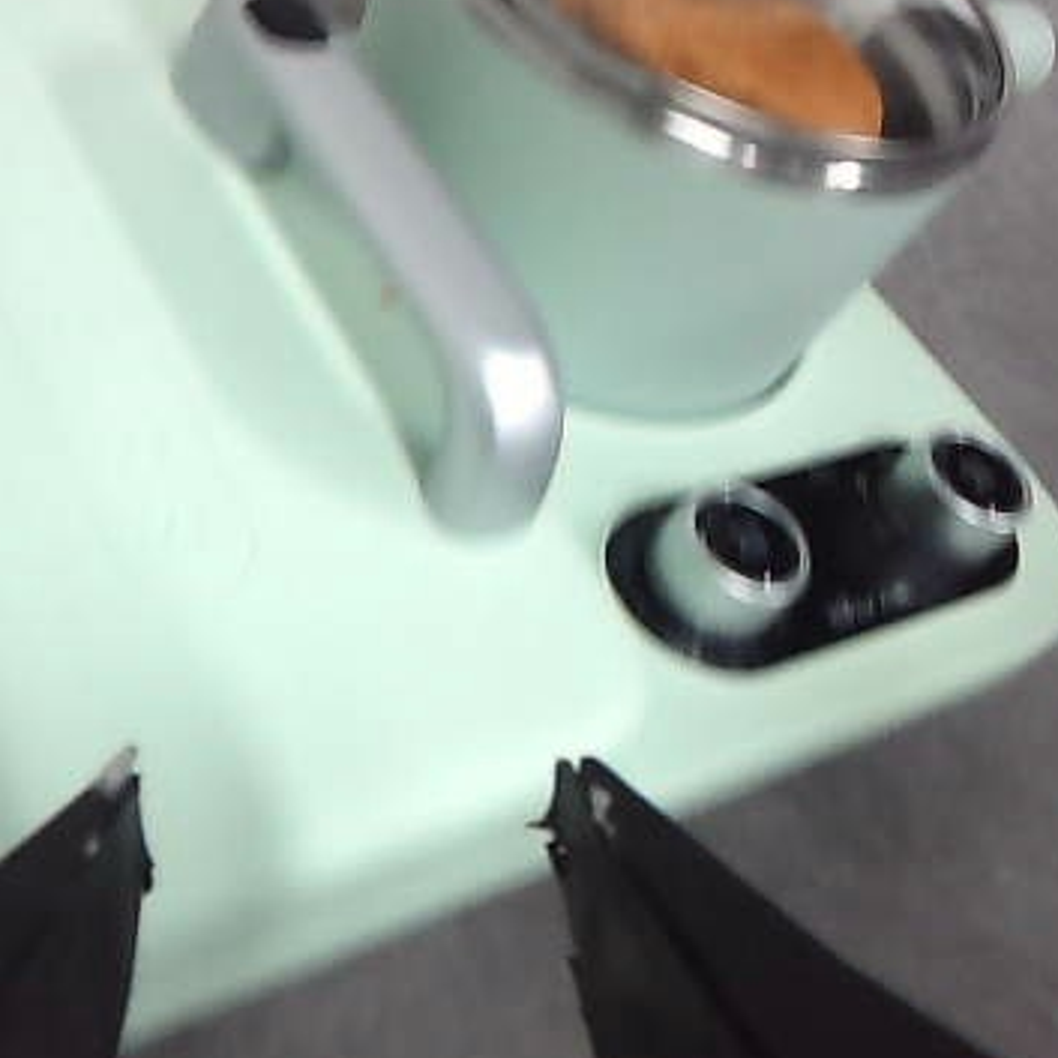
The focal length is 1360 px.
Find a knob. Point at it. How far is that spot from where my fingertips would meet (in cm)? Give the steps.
Where the fingertips would meet: pixel (366, 808), depth ≈ 12.3 cm
Knob: pixel (729, 561), depth ≈ 30.7 cm
Ahead = object depth − fingertip depth = 30.7 − 12.3 = 18.4 cm
Right of the fingertips ≈ 8.3 cm
Down from the fingertips ≈ -1.1 cm
Total distance = √(ahead² + right² + down²) = √(18.4² + 8.3² + (-1.1)²) = 20.2 cm
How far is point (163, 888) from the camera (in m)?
0.211
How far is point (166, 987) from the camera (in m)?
0.228
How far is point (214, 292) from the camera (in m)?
0.292
